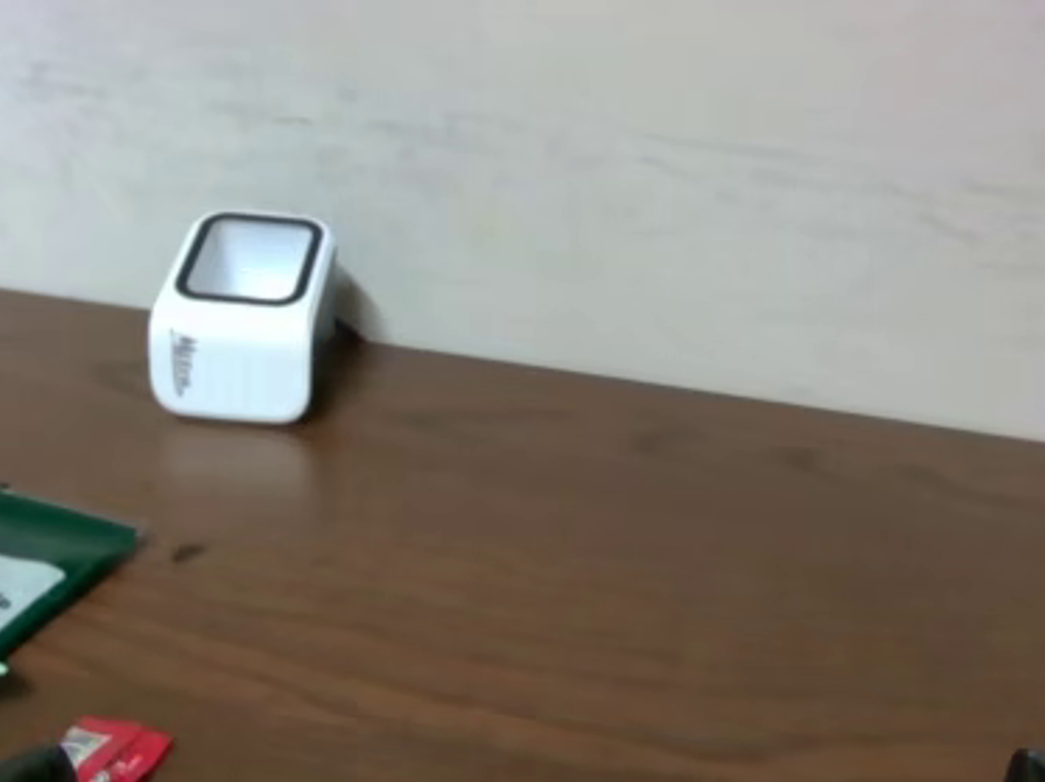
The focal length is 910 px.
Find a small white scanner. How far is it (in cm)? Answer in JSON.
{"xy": [241, 311], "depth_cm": 48.2}
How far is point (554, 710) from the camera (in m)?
0.339
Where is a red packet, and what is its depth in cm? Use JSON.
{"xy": [118, 749], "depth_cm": 29.7}
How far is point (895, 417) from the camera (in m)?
0.596
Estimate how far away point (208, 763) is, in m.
0.302
